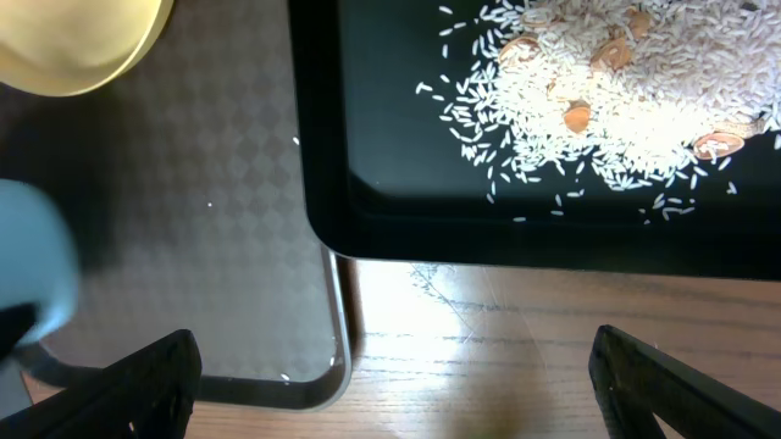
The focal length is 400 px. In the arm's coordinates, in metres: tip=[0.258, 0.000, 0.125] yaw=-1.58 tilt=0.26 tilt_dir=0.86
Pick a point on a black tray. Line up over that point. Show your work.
Black tray: at (397, 205)
Where the gripper would land: (437, 218)
Error right in the image: about -0.023 m
Error up in the image: about 0.006 m
Image right, in the arm's axes = (cos(yaw), sin(yaw)) = (cos(-1.58), sin(-1.58)) = (-0.009, -1.000)
Image up, in the arm's axes = (-sin(yaw), cos(yaw)) = (1.000, -0.009)
Move = error right * image right + error up * image up = -0.023 * (-0.009, -1.000) + 0.006 * (1.000, -0.009) = (0.006, 0.023) m
Target = tip + move = (0.258, 0.000) + (0.006, 0.023) = (0.264, 0.023) m
Distance to move = sqrt(0.006^2 + 0.023^2) = 0.024 m
Already lined up (within 0.02 m)? 0.024 >= 0.02, so no
